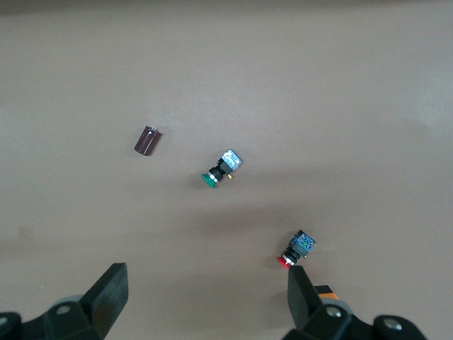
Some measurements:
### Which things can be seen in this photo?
A small dark brownish-red block, two small components with coloured caps (one green, one red), and black gripper fingers.

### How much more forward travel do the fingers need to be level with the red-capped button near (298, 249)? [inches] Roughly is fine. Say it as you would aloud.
fourteen inches

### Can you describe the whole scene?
The camera looks down at a smooth, mostly empty greyish-beige surface with faint shadows. A dark brownish-red block, a green-capped component and a red-capped component form a loose diagonal from the upper left to the lower right. Two black gripper fingers enter from the bottom, with the right one close to the red-capped part.

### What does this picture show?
Three small parts lie spread out on a plain greyish-beige surface, with a black gripper's fingers reaching in from the bottom edge.

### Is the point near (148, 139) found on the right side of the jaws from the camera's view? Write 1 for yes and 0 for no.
0

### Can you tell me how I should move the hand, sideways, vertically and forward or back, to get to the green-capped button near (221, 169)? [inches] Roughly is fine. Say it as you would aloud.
right: zero inches / up: one inch / forward: fourteen inches

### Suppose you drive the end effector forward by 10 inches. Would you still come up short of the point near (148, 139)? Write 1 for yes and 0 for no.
1

